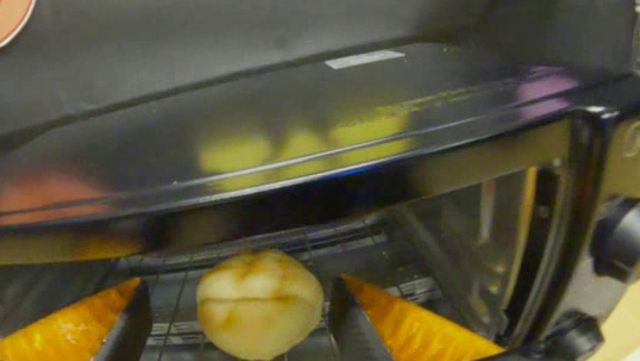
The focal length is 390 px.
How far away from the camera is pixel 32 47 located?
0.46 m

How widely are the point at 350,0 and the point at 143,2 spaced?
1.032ft

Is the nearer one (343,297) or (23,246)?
(23,246)

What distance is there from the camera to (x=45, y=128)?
504mm

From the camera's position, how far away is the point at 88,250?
3.81 inches

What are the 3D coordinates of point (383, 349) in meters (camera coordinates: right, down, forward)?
(0.021, 0.057, 0.104)

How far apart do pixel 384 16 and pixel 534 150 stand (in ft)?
1.62

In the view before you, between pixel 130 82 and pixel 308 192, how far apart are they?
0.52m

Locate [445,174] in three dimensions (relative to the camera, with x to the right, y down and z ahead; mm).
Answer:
(34, -1, 101)

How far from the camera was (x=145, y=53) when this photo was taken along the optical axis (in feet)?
1.62

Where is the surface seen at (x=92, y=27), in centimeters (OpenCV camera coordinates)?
(-34.4, -26.5, 46.8)

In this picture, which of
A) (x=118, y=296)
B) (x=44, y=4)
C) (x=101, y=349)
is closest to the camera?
(x=101, y=349)

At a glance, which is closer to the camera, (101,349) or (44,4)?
(101,349)

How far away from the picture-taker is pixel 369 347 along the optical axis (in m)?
0.11

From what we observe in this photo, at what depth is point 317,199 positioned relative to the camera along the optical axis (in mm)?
98

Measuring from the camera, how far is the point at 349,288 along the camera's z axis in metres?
0.15

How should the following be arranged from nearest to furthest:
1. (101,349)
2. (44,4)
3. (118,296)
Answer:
(101,349) < (118,296) < (44,4)

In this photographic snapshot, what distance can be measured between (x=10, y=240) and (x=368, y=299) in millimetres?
127

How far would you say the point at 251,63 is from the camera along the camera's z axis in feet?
1.70

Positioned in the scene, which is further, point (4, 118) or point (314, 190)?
point (4, 118)

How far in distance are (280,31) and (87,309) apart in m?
0.50

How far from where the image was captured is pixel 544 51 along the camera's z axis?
568 millimetres

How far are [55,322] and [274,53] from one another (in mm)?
497
